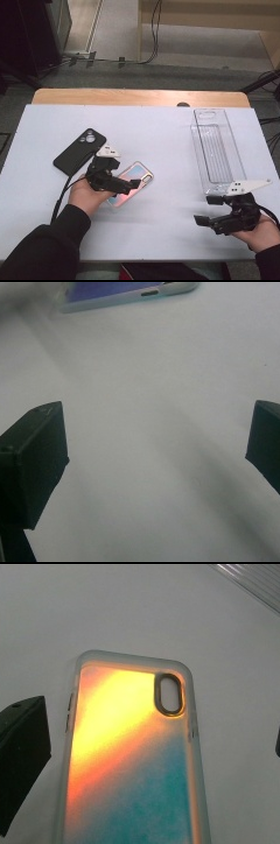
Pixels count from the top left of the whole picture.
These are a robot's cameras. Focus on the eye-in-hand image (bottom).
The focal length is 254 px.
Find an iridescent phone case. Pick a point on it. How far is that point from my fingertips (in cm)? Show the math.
Where the fingertips would meet: at (159, 708), depth ≈ 11.2 cm
Iridescent phone case: at (131, 757), depth ≈ 14.2 cm
Ahead = object depth - fingertip depth = 14.2 - 11.2 = 3.0 cm
Right of the fingertips ≈ -1.3 cm
Down from the fingertips ≈ 2.8 cm
Distance = √(ahead² + right² + down²) = √(3.0² + (-1.3)² + 2.8²) = 4.3 cm
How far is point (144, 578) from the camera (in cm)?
21.8
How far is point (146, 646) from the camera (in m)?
0.182
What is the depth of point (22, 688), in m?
0.146
